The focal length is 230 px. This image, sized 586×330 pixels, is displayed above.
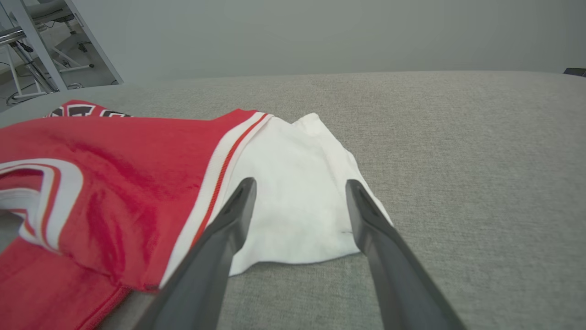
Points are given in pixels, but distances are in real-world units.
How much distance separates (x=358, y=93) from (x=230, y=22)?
1.335ft

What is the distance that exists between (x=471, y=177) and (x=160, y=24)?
703 mm

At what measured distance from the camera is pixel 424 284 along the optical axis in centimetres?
5.9

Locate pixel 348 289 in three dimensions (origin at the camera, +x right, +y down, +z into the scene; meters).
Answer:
(0.029, 0.065, 0.115)

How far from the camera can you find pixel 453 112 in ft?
0.70

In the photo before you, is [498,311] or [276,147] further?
[276,147]

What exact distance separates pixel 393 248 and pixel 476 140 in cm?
17.0

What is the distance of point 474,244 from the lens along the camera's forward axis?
12.3 cm

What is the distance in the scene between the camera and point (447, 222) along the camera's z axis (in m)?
0.13

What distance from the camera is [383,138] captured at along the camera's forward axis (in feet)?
0.63

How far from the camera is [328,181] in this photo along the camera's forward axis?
15.8 cm

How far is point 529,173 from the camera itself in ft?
0.50

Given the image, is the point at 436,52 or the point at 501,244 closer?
the point at 501,244

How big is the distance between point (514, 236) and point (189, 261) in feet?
0.56

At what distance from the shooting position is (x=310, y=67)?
0.53 m

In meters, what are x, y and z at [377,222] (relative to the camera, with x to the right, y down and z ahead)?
(0.030, 0.021, 0.080)

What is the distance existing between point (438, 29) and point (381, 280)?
0.52 m

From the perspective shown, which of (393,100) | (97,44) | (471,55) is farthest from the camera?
(97,44)

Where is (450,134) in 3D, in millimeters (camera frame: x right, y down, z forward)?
(136, -26, 190)

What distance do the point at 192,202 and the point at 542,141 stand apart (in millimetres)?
277

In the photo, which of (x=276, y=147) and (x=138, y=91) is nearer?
(x=276, y=147)

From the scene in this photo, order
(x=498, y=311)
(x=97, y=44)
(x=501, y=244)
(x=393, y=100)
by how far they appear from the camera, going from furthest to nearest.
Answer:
(x=97, y=44) → (x=393, y=100) → (x=501, y=244) → (x=498, y=311)

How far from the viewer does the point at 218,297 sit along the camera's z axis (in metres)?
0.07
